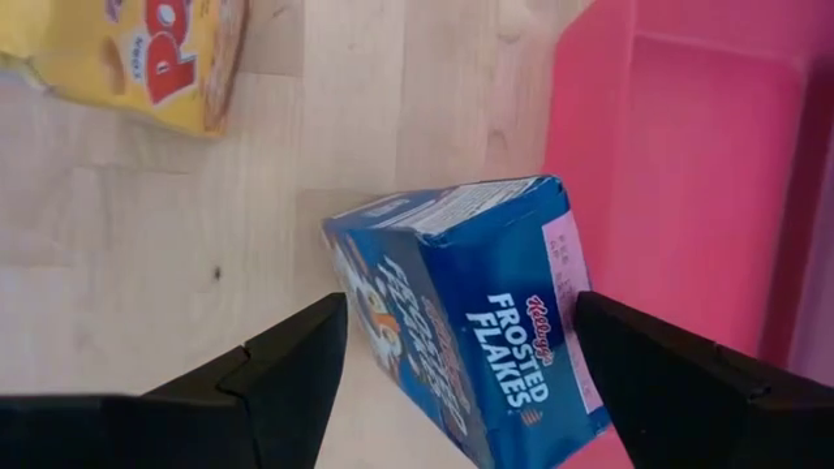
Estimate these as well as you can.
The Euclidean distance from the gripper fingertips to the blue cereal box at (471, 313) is 1.4 cm.
